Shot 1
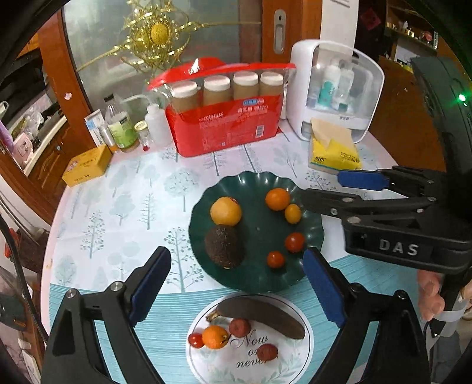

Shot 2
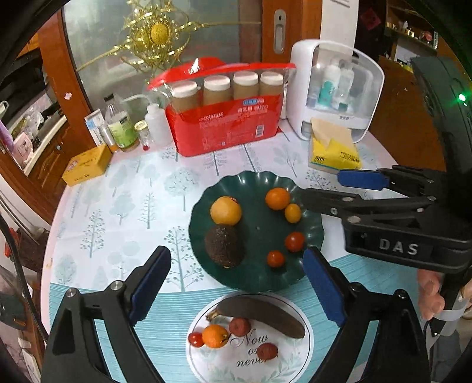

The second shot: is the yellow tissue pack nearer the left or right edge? Right.
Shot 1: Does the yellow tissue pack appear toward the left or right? Right.
